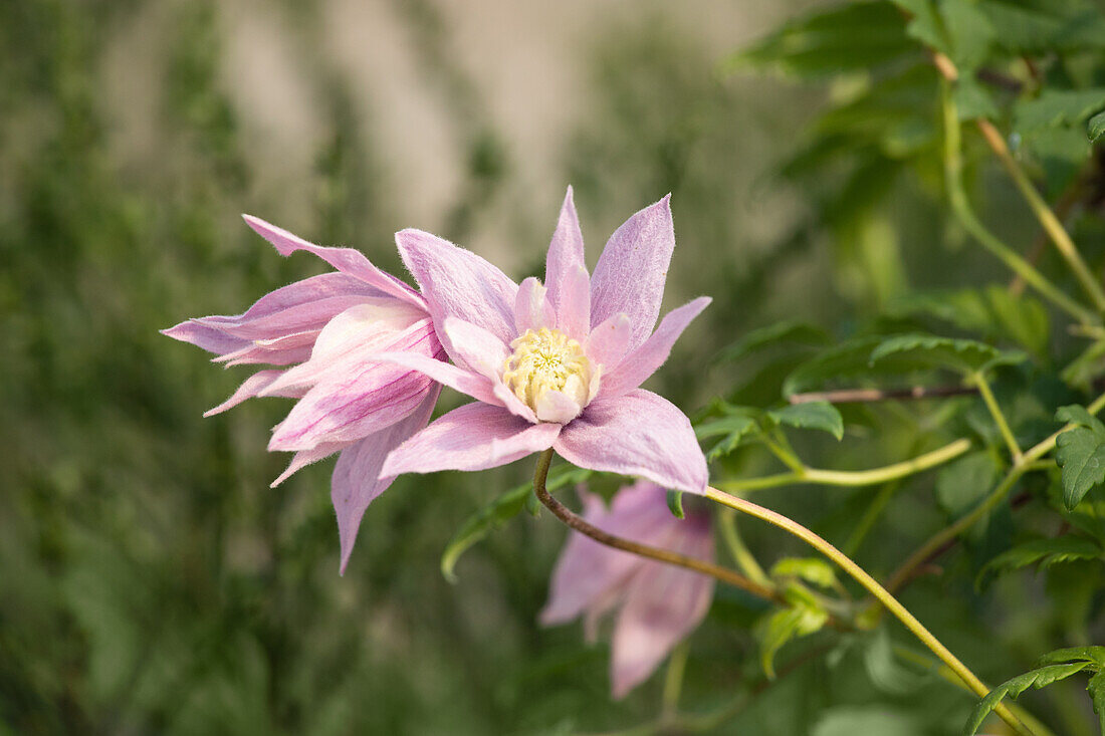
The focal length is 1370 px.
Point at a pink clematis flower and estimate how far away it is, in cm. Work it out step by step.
Pixel: (332, 369)
Opposite edges: (258, 219), (382, 491)
Size in the image = sqrt((382 - 258)**2 + (491 - 219)**2) = 299 px
True size ~ 4.7 cm
Depth = focal length * true size / size in the image = 1370 * 4.7 / 299 = 21.5 cm
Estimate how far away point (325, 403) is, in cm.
20.7
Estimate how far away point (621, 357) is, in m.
0.209
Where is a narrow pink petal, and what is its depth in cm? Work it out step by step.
Pixel: (366, 473)
Opposite edges: (340, 568), (434, 387)
Size in the image = sqrt((434 - 340)**2 + (568 - 387)**2) = 204 px
True size ~ 3.3 cm
Depth = focal length * true size / size in the image = 1370 * 3.3 / 204 = 22.2 cm
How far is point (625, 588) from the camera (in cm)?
32.0
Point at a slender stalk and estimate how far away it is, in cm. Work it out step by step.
Pixel: (853, 475)
Opposite edges: (722, 489), (968, 449)
Size in the image = sqrt((968 - 722)**2 + (489 - 449)**2) = 249 px
True size ~ 4.9 cm
Depth = focal length * true size / size in the image = 1370 * 4.9 / 249 = 27.0 cm
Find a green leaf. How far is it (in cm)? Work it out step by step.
Pixel: (945, 352)
Opposite edges: (872, 350), (1026, 358)
Size in the image = sqrt((1026 - 872)**2 + (358 - 350)**2) = 154 px
True size ~ 2.9 cm
Depth = focal length * true size / size in the image = 1370 * 2.9 / 154 = 25.8 cm
